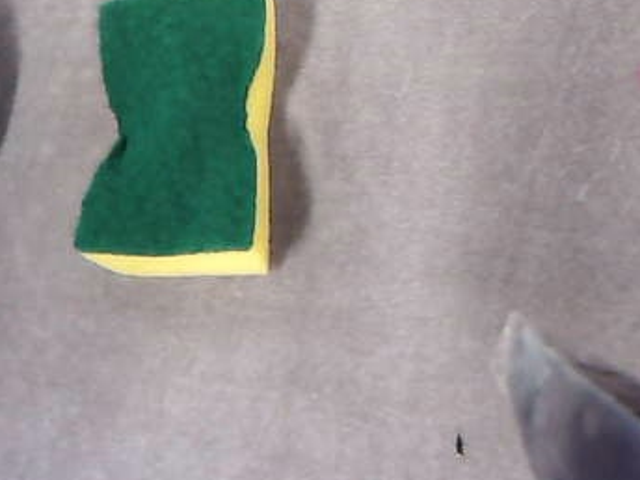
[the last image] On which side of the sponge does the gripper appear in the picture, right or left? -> Right
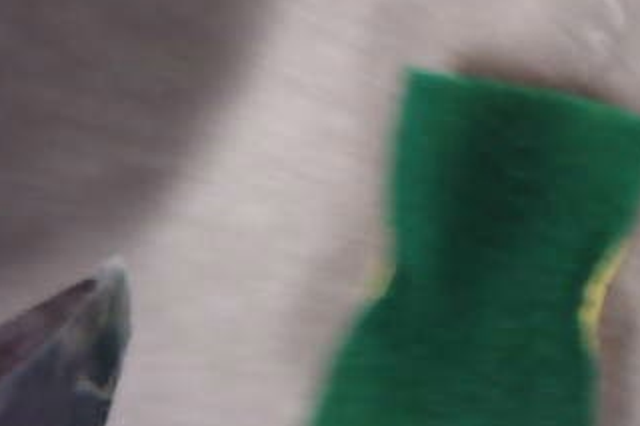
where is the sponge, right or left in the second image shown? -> Right
